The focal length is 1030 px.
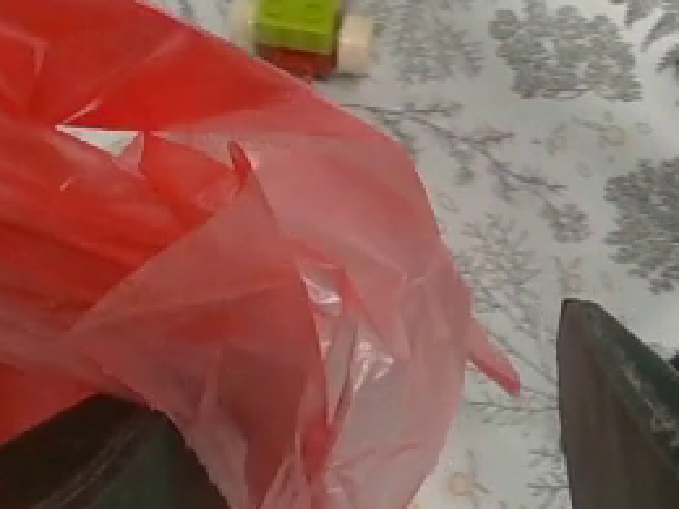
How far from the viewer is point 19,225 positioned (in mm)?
104

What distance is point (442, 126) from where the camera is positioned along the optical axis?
1.488ft

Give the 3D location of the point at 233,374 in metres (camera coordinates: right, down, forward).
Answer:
(-0.012, 0.014, 0.124)

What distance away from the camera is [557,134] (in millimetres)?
452

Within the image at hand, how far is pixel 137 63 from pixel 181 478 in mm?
43

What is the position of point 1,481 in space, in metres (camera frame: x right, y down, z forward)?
(-0.027, 0.018, 0.087)

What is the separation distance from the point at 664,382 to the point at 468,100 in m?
0.357

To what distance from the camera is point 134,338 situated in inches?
4.48

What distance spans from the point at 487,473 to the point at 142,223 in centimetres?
32.1

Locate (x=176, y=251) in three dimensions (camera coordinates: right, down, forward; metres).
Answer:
(-0.017, 0.000, 0.111)

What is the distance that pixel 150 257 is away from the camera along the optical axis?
11.2 cm

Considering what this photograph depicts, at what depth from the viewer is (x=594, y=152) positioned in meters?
0.449

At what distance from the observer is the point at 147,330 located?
114 mm

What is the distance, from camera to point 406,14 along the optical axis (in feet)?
1.542

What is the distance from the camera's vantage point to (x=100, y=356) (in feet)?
0.373
